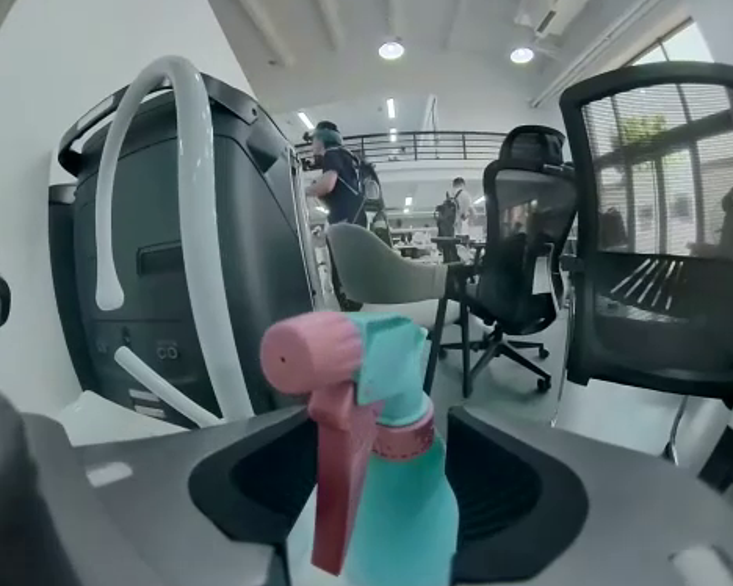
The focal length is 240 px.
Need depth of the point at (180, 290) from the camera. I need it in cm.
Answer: 35.1 centimeters
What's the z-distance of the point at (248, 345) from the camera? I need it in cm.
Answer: 40.6 centimeters
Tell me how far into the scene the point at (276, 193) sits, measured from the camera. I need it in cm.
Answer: 48.8 centimeters
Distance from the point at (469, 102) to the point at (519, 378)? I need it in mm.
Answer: 6562 millimeters
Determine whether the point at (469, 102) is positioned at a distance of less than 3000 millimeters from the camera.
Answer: nope
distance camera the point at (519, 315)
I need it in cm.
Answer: 87.1 centimeters
